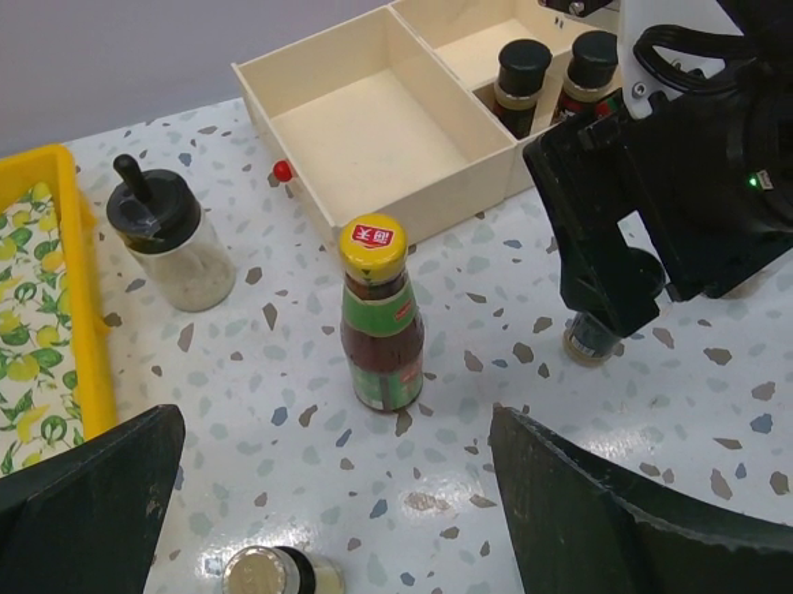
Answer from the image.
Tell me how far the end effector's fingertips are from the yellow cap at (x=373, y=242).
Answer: 12.2cm
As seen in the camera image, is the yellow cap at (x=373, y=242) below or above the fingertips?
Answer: above
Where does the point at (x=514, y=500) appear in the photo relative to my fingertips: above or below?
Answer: below
